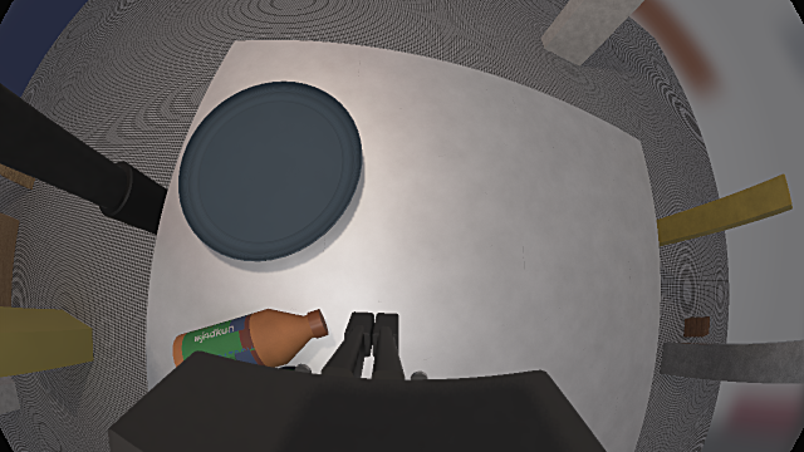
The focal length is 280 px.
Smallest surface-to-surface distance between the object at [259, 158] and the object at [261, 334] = 2.1 inches
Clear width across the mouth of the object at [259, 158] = 9.9 inches
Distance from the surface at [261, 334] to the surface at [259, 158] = 8.7 inches
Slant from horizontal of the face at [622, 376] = 0°
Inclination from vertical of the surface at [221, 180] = 90°
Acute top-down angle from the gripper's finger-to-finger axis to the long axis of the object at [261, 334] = 22°
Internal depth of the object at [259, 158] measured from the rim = 0.7 inches
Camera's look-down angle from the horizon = 74°
